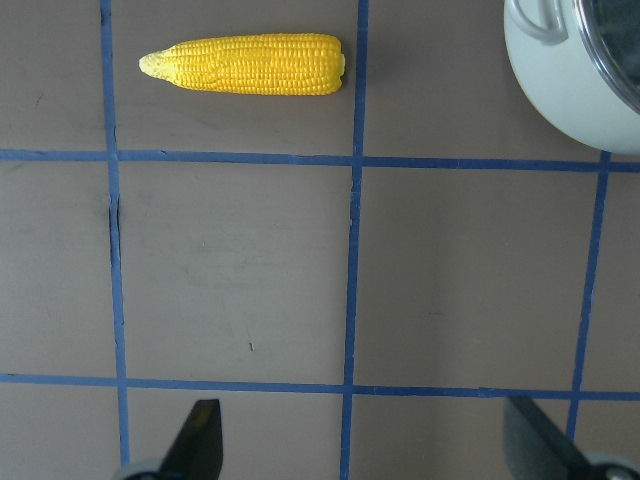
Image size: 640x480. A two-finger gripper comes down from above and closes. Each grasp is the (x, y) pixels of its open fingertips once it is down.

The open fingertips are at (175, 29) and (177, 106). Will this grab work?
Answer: No

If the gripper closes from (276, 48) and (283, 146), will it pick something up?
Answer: No

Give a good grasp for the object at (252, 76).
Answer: [[243, 29], [245, 107]]

